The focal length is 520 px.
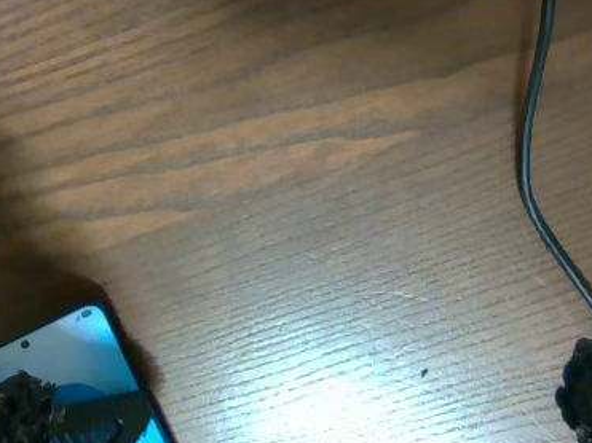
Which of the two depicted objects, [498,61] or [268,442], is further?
[268,442]

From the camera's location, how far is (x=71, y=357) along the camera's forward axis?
0.223 m

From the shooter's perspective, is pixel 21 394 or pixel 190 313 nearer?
pixel 21 394

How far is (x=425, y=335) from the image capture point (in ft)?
0.782

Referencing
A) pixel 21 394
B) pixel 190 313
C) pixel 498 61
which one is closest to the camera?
pixel 21 394

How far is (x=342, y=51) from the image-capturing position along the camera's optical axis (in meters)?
0.228

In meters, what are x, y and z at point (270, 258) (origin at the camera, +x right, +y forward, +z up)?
(-0.012, 0.240, -0.017)

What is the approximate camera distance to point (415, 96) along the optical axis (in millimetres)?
228

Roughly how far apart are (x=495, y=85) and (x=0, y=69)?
0.227 m

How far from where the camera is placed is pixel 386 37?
0.743 feet

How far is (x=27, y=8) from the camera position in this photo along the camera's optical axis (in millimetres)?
236

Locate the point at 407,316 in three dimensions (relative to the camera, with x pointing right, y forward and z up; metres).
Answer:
(0.051, 0.238, -0.043)

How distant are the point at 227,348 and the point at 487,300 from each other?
12.2 centimetres

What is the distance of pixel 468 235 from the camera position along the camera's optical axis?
0.233 metres

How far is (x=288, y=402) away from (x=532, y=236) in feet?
0.443

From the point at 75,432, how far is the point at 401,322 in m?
0.146

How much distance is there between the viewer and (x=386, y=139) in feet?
0.757

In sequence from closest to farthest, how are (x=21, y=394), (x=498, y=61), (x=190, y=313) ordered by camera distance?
(x=21, y=394), (x=498, y=61), (x=190, y=313)

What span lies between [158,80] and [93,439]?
158 millimetres

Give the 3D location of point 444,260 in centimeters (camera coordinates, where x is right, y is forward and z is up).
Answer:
(6.7, 23.4, -1.8)

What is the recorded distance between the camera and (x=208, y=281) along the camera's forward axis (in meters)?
0.243
